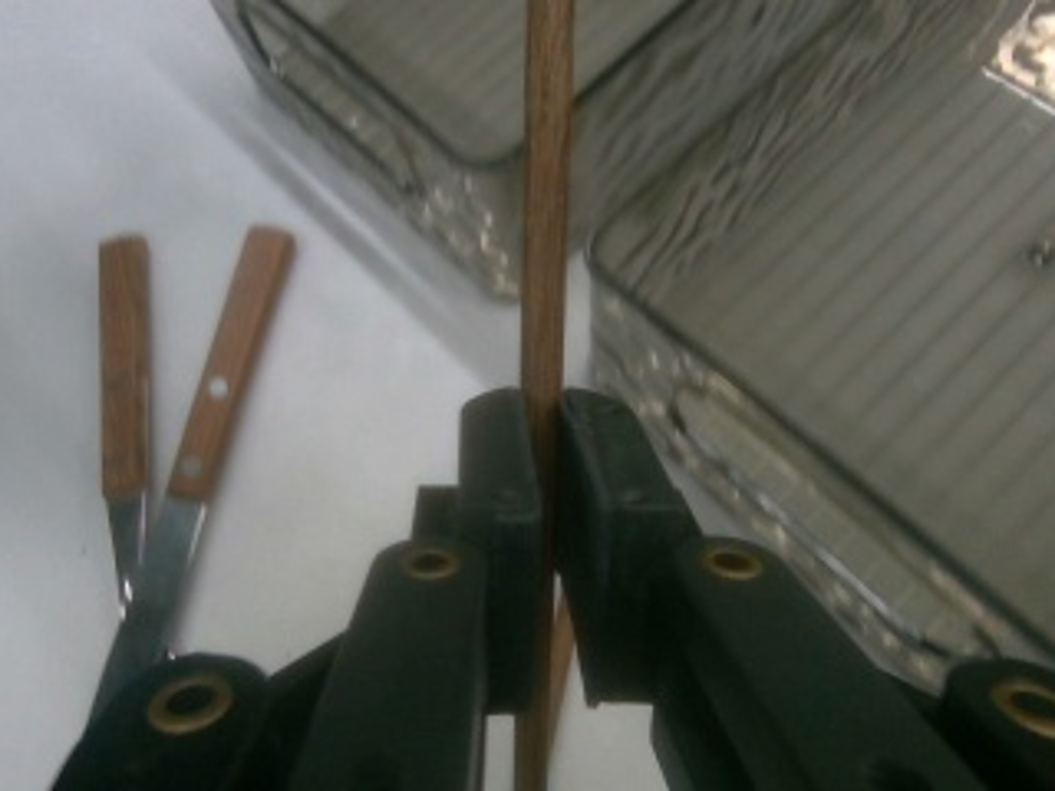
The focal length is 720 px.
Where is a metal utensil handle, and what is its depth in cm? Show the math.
Position in the image: (265, 255)
Endpoints: (185, 499), (275, 230)
Size in pixels = √((275 - 185)² + (499 - 230)²) = 284 px
Physical size ≈ 9.6 cm
Distance from the camera = focal length · physical size / size in pixels = 720 · 9.6 / 284 = 24.3 cm
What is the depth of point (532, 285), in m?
0.086
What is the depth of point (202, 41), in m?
0.295
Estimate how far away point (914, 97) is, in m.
0.246
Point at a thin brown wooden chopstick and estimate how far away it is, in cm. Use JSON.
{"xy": [552, 189], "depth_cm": 8.3}
